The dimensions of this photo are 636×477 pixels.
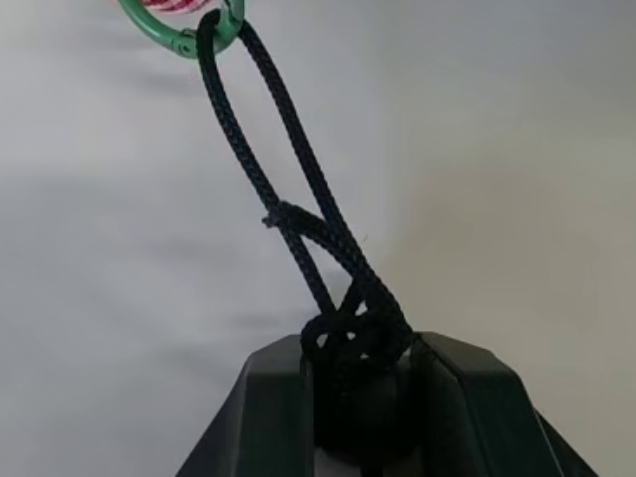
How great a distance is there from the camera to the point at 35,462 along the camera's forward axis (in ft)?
0.315

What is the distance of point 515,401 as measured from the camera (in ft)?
0.237

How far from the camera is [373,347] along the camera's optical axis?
95mm

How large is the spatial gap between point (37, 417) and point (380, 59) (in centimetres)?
8.6

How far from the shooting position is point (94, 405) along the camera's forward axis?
100 mm

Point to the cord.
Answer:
(304, 151)

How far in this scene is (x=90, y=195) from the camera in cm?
11.7

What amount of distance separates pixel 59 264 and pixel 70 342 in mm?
14

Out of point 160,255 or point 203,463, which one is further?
point 160,255

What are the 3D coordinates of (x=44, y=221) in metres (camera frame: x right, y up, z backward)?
(-0.046, 0.003, -0.115)

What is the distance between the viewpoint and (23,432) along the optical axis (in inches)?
3.86

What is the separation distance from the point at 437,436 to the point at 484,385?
11 millimetres

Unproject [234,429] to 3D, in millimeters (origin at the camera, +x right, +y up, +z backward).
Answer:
(-9, -20, -71)

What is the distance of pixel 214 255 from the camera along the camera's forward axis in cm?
11.1

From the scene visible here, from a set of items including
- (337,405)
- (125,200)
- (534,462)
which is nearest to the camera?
(534,462)

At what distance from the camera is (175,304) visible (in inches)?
4.23
